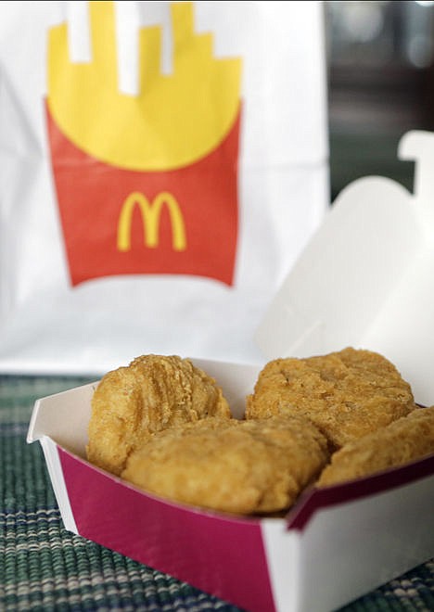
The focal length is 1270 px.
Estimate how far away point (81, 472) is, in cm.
31.6
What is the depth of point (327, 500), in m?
0.277
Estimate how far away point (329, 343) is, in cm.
43.9
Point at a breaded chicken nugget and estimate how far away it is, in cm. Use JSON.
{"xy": [231, 463], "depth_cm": 29.3}
